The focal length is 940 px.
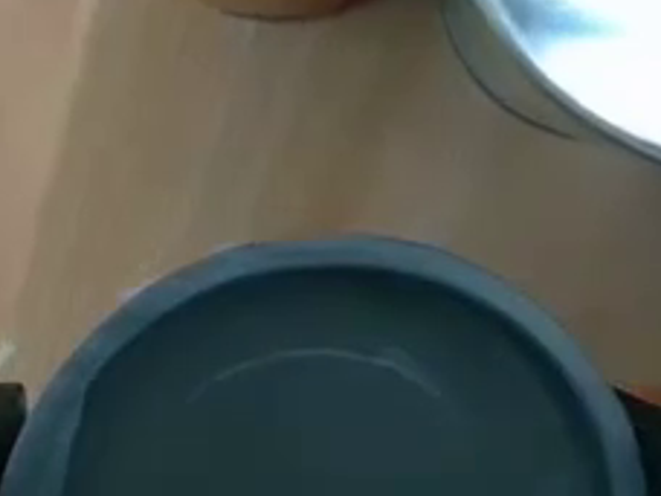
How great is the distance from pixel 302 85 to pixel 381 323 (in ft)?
0.364

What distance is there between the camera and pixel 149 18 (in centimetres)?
19.8

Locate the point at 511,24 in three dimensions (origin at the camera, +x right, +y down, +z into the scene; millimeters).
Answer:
(18, -23, 100)

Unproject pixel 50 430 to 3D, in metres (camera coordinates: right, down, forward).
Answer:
(-0.027, 0.018, 0.089)

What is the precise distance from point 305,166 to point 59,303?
6.4cm

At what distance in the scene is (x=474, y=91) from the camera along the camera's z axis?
0.203 m

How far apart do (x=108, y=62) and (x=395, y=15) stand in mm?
62

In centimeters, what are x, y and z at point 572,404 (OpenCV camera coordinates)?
(2.4, 1.6, 9.7)

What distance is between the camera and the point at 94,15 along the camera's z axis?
19.8 cm

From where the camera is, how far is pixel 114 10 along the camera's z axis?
0.198m

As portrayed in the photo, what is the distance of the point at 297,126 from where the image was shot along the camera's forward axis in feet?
0.662

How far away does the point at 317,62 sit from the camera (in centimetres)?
19.9

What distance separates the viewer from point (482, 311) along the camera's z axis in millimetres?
98

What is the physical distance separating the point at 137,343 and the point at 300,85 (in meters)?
0.116

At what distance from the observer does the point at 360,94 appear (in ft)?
0.660

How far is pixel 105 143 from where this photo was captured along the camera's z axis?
0.202 meters

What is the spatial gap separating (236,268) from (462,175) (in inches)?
4.71
